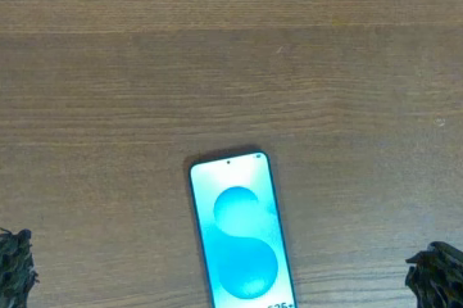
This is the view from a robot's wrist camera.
What is the separation between the fingertips and the phone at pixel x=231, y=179? Measure in m. Leave out the unit.
0.289
